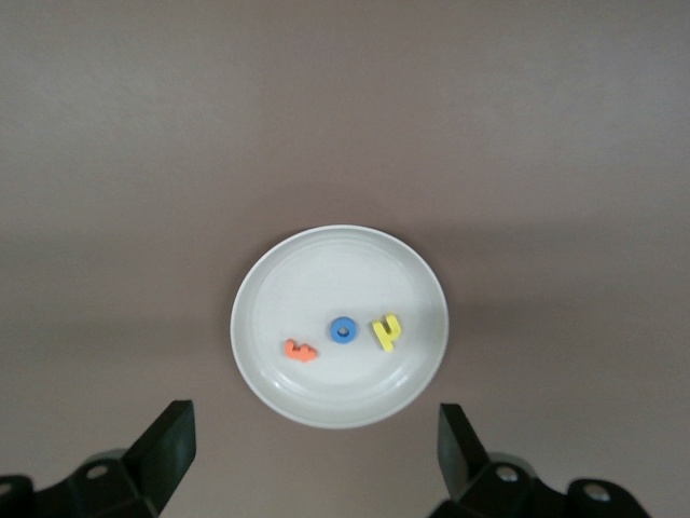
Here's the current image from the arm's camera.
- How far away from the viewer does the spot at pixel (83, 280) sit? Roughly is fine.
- ~38 centimeters
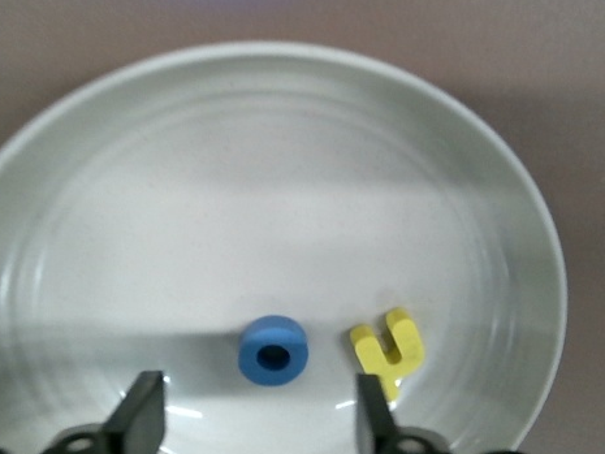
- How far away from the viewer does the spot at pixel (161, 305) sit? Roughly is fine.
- ~17 centimeters
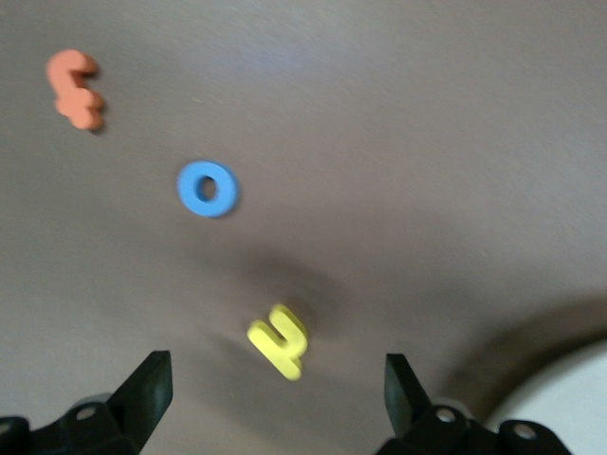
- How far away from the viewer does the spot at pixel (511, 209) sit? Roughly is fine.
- ~16 centimeters
